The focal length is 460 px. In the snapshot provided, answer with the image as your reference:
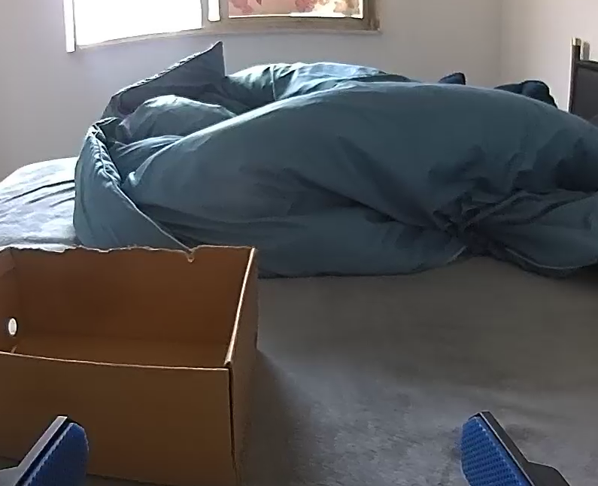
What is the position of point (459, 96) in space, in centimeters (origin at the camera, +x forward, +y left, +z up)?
(66.7, -24.7, 23.1)

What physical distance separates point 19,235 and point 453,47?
2029mm

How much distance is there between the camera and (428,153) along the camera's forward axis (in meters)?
0.659

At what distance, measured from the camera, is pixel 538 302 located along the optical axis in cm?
60.1

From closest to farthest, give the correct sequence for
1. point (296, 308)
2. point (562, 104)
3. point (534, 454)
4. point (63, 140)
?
point (534, 454) < point (296, 308) < point (562, 104) < point (63, 140)

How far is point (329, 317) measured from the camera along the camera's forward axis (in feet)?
1.850

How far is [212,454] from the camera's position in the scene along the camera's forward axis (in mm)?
283

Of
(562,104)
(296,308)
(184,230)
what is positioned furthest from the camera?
(562,104)

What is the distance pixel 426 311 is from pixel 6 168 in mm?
2073

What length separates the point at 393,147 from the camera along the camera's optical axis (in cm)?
64.9

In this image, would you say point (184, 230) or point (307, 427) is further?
point (184, 230)

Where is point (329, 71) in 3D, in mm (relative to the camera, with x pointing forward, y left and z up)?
(824, -58, 320)

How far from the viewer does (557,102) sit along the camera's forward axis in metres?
1.680

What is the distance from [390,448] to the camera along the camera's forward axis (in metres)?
0.340

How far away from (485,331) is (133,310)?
413 mm

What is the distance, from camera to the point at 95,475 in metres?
0.294

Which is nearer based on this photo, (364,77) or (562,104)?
(364,77)

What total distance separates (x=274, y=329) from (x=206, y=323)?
0.284ft

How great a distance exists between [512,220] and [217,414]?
0.647 m

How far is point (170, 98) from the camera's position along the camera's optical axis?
0.894m

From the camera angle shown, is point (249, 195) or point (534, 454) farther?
point (249, 195)

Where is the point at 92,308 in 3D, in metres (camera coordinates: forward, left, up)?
(0.484, 0.233, -0.071)

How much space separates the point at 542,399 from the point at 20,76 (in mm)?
2230
